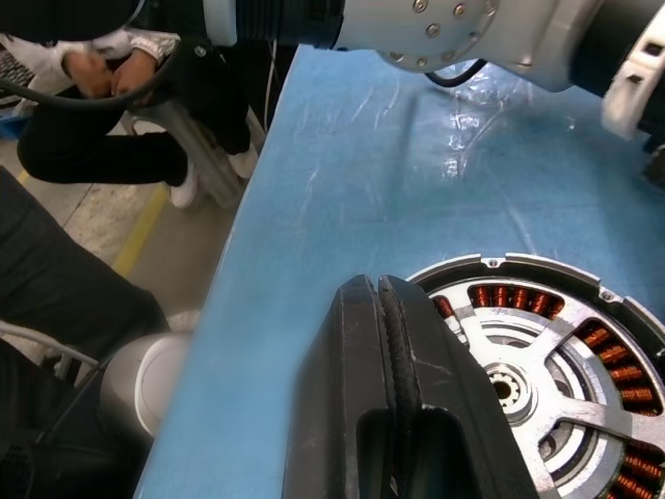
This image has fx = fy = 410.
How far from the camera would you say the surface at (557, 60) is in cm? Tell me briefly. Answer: Roughly 17 centimetres.
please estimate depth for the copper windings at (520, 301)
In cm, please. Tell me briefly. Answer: Estimated at 14 centimetres.
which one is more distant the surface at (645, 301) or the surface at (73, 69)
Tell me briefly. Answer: Looks like the surface at (73, 69).
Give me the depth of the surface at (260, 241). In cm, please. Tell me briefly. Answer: Somewhere near 23 centimetres.
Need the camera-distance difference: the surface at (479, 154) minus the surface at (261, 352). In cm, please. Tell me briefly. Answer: The surface at (479, 154) sits 4 centimetres further back.
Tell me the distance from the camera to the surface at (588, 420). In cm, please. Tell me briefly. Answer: The surface at (588, 420) sits about 11 centimetres away.
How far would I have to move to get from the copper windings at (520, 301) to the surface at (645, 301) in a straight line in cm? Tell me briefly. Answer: Roughly 6 centimetres.
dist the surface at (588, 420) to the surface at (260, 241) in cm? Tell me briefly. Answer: It's about 17 centimetres.
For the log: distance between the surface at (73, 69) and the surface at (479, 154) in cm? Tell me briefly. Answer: Around 102 centimetres.
